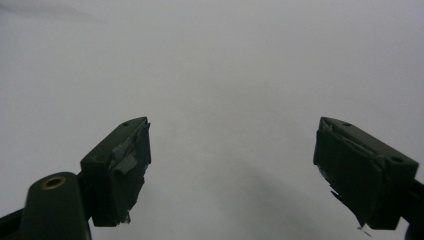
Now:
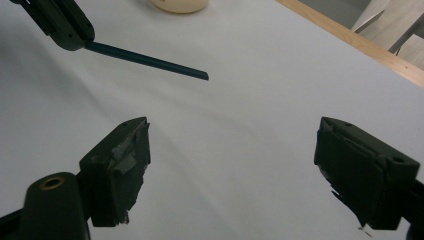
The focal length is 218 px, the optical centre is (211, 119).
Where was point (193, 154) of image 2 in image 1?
[112, 58]
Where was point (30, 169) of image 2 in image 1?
out of view
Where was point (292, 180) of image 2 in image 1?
[211, 53]
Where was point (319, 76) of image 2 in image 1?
out of view
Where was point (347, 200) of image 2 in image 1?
on the gripper
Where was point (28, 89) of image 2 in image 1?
out of view
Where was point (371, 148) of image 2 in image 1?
on the gripper
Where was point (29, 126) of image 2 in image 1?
out of view
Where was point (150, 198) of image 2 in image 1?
[73, 98]
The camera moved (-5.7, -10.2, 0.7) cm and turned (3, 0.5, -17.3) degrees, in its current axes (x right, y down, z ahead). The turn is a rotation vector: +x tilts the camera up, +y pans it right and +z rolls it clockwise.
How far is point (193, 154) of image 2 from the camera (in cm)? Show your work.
In image 1: (112, 58)
Lens distortion: small
With the camera's turn undone = (112, 58) rotated by (-3, -0.5, 17.3) degrees = (132, 43)
Shift in y = 43 - 154 = -111 px
Pixels from centre = 43 - 119 = -76 px
Depth = (focal length * move down - pixels from centre * move ahead) / shift = (218 * (-10.2) - (-76) * 0.7) / (-111) = (-2223.6 - (-53.2)) / (-111) = -2170.4 / (-111) = 19.6 cm
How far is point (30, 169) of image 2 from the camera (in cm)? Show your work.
In image 1: out of view, so can't triangulate
Depth ≈ 16.8 cm
